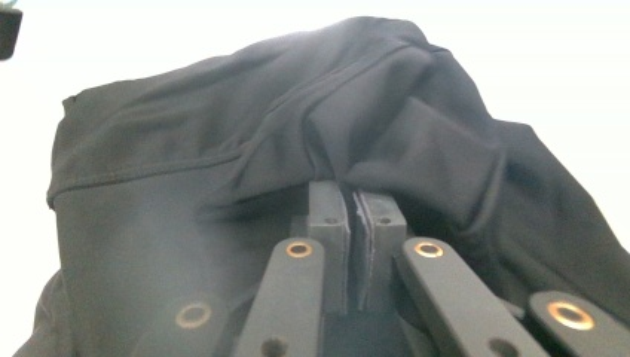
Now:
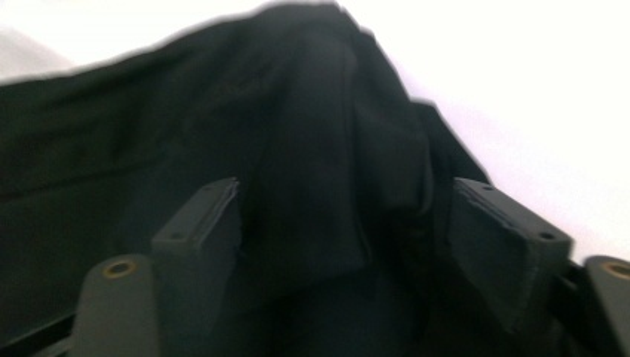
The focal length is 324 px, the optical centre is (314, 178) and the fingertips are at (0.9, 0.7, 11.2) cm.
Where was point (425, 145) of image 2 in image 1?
[501, 154]
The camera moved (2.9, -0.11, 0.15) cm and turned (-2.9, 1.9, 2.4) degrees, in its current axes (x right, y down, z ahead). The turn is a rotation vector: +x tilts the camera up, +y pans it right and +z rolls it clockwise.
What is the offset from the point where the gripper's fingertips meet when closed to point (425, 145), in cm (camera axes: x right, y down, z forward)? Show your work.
In image 1: (501, 154)
Lens distortion: small
With the camera's turn undone = (501, 154) rotated by (2.9, -1.9, -2.4) degrees = (486, 131)
Disparity in x = 486 - 425 = 61 px
Pixels from centre = 486 - 314 = 172 px
Depth = (focal length × move right - pixels from centre × move ahead) / disparity = (324 × 2.9 - 172 × 0.15) / 61 = (939.6 - 25.8) / 61 = 913.8 / 61 = 15.0 cm
Right of the camera = (x - centre x) × depth / focal length = (425 - 314) × 15.0 / 324 = 5.1 cm
Down from the camera = (y - centre y) × depth / focal length = (145 - 178) × 15.0 / 324 = -1.5 cm
Offset = (right, down, depth) - fingertips = (5.1, -1.5, 15.0) - (0.9, 0.7, 11.2) = (4.2, -2.2, 3.8) cm
If I closed now, would that point be between the fingertips? no
